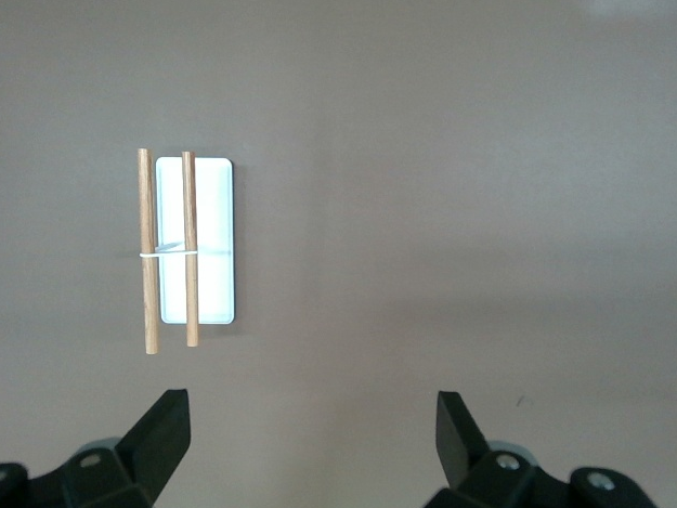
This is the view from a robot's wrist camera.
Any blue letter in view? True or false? False
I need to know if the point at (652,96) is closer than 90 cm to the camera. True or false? True
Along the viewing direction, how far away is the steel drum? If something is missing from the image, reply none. none
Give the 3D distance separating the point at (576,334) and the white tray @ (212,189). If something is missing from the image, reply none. 58.9 cm or so.
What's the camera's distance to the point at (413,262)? Looks like 62.3 cm.
